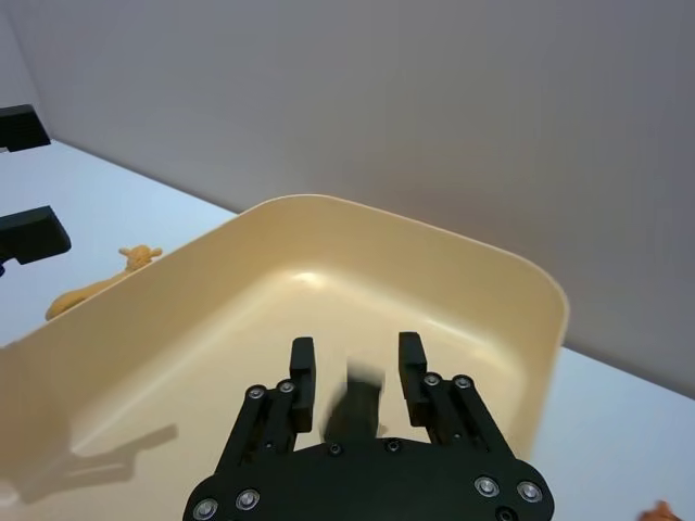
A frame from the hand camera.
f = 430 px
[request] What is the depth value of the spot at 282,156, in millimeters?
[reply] 410 millimeters
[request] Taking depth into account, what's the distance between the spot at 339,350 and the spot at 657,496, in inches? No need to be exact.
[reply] 8 inches
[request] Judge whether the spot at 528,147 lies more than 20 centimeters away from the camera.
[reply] yes
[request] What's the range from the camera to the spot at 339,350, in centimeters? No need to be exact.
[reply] 33 centimeters
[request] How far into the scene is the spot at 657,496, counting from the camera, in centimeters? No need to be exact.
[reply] 25 centimeters
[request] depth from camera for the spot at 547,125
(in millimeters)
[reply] 263 millimeters
